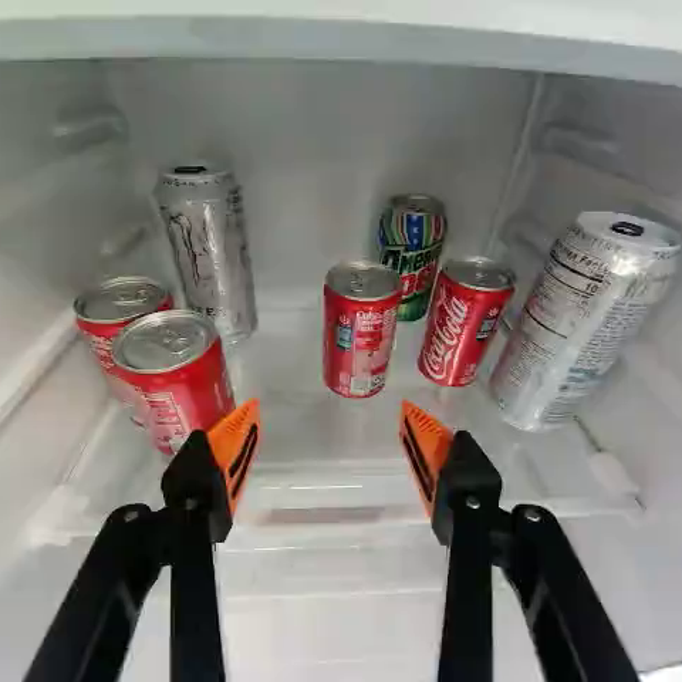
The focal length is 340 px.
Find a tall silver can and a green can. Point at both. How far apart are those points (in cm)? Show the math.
Tall silver can: at (198, 195), depth ≈ 25.1 cm
Green can: at (412, 220), depth ≈ 30.8 cm
Offset in the image plane ≈ 17.3 cm
Depth offset = 30.8 - 25.1 = 5.7 cm
Straight-line distance = √(offset in the image plane² + depth offset²) = √(17.3² + 5.7²) = 18.2 cm
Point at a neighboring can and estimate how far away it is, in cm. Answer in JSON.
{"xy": [608, 270], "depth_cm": 18.4}
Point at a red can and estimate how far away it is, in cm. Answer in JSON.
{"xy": [473, 290], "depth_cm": 24.6}
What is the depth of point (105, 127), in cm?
26.9
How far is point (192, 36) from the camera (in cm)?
8.0
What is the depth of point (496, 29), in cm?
7.6
